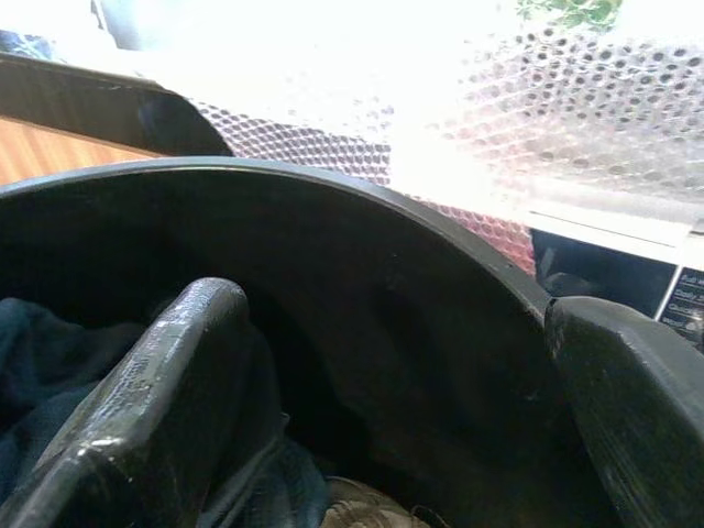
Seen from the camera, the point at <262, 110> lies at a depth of 10.8 in.
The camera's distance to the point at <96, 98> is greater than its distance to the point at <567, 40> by 13.2 in.
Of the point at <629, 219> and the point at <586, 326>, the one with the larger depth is the point at <629, 219>.
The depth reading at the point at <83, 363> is 7.0 in.
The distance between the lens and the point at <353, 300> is 8.5 in.
